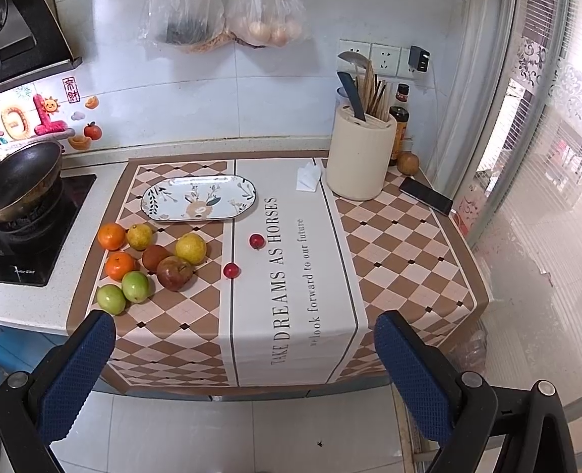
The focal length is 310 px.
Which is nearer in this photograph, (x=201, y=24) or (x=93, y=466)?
(x=201, y=24)

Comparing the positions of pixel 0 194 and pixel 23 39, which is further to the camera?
pixel 0 194

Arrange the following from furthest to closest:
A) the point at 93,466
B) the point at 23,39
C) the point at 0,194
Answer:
the point at 93,466
the point at 0,194
the point at 23,39

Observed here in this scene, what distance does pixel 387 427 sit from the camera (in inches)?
42.87

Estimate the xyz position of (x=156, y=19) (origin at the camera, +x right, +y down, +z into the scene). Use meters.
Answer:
(-0.255, -0.438, 0.471)

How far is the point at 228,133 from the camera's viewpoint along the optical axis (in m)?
0.857

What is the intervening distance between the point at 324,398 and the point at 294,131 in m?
1.030

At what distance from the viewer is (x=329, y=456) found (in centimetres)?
99.9

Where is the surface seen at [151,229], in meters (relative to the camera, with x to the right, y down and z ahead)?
(-0.300, -0.013, 0.627)

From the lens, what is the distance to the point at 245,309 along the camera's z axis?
1.833 ft

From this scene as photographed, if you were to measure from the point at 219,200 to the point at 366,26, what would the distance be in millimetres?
596

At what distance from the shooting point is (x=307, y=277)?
2.027 feet

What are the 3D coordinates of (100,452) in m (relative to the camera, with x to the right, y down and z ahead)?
(-0.724, 0.902, 0.862)

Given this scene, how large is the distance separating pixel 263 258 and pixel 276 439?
847 millimetres

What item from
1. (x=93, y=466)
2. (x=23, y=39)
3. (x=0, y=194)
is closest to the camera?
(x=23, y=39)

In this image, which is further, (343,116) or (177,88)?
(177,88)

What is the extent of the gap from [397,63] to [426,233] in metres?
0.467

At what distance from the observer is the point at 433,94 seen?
2.678ft

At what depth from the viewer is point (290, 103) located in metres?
0.809

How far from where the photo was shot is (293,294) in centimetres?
59.0

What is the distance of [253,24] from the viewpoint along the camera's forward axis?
0.547m

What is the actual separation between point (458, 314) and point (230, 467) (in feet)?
3.185

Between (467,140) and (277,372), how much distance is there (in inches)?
31.55
